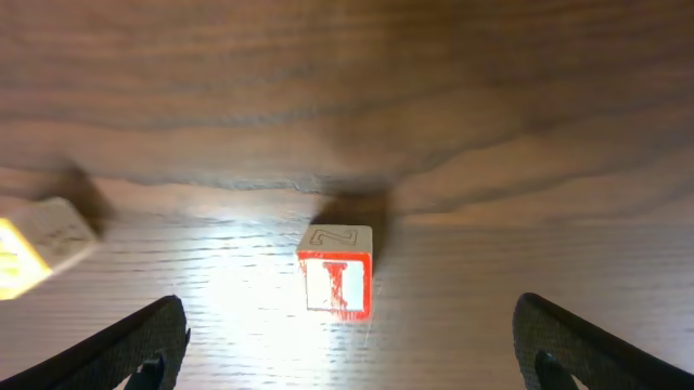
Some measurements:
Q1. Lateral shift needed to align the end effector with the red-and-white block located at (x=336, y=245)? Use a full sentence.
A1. Laterally, the red-and-white block located at (x=336, y=245) lies away from the gripper tips by 0.3cm to the left.

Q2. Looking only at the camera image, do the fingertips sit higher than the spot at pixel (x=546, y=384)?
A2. Yes.

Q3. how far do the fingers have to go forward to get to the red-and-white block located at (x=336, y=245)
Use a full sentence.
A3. Looking down the gripper's axis, the fingertips are behind the red-and-white block located at (x=336, y=245) by 4.8cm.

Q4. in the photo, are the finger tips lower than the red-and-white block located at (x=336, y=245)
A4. Yes.

